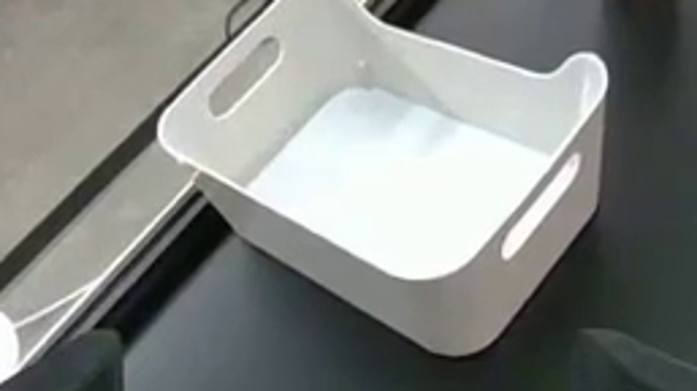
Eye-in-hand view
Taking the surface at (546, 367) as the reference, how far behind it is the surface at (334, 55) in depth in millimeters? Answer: Looks like 121 mm.
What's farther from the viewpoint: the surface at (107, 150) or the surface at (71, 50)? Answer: I'd go with the surface at (71, 50).
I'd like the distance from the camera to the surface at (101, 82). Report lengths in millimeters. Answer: About 2062 mm from the camera.
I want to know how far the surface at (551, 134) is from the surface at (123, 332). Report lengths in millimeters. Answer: roughly 251 mm
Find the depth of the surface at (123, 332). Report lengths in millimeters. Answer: Its depth is about 477 mm.
